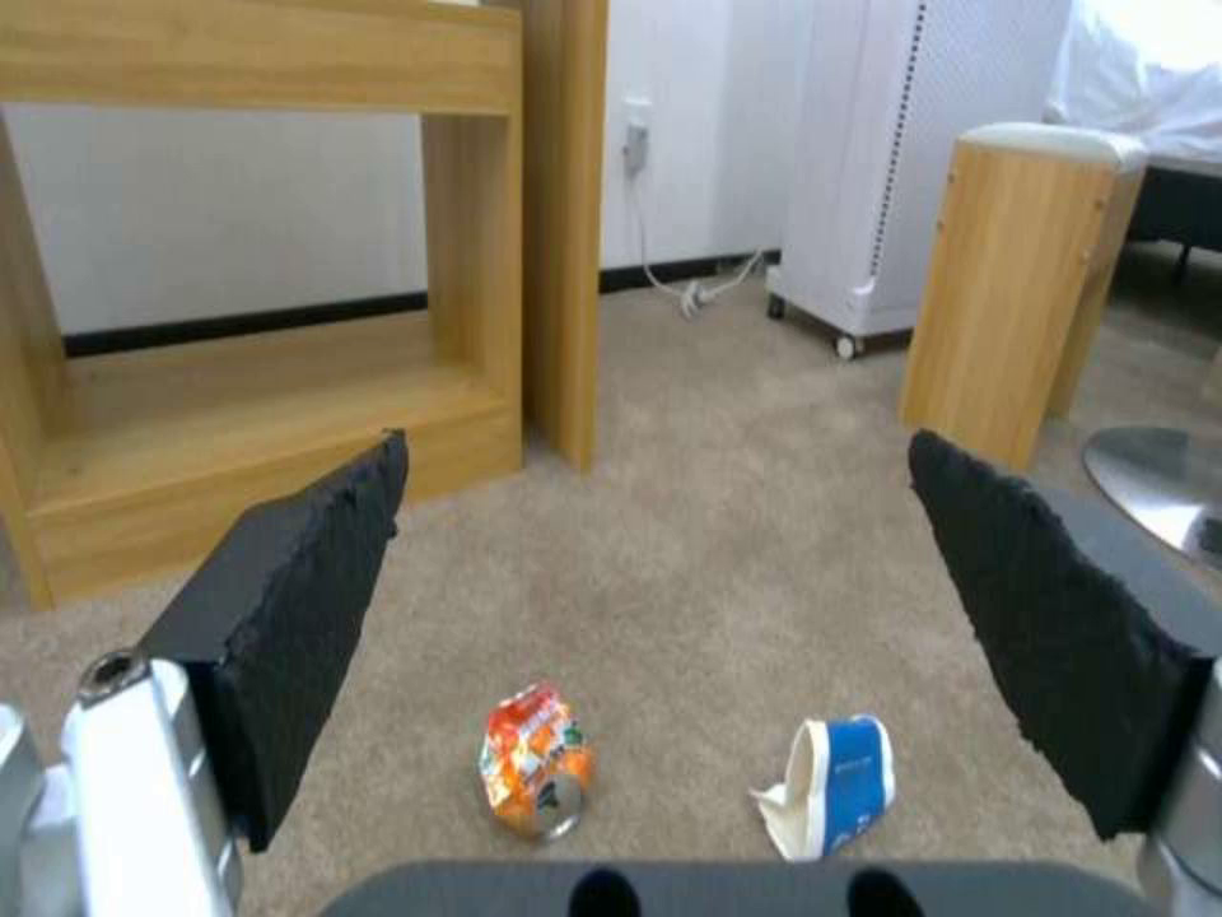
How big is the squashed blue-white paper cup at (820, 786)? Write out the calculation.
Real size ≈ 13.0 cm
Opposite edges: (765, 830), (887, 734)
Size in the image = sqrt((887 - 765)^2 + (830 - 734)^2) = 155 px
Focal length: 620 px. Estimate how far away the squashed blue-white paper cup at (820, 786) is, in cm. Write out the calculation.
Depth = focal length * real size / size in the image = 620 * 13.0 / 155 = 52.0 cm
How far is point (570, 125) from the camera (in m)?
0.83
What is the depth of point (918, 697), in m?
0.67
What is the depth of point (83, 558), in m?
0.69
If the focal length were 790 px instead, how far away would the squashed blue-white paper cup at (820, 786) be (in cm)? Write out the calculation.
Depth = focal length * real size / size in the image = 790 * 13.0 / 155 = 66.3 cm
